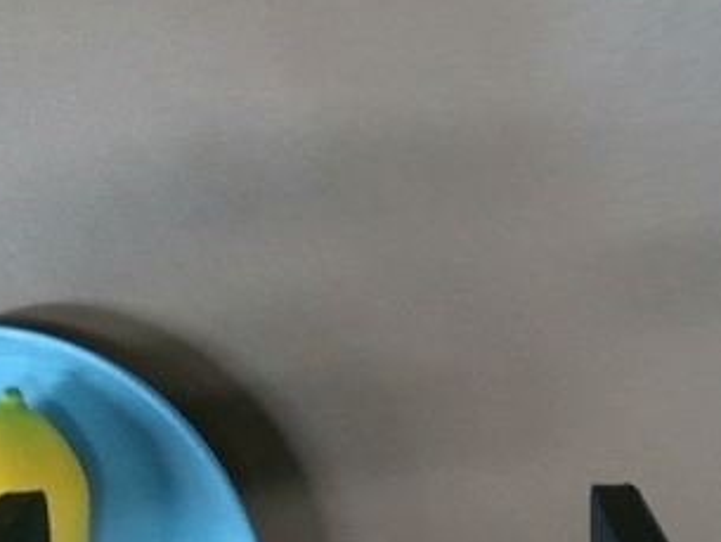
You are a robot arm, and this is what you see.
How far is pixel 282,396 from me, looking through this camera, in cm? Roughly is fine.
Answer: 32
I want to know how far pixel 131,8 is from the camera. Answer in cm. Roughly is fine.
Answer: 30
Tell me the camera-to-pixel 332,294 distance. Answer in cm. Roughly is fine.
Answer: 31
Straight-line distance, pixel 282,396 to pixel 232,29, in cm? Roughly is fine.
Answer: 12
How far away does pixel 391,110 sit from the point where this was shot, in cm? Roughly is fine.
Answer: 29
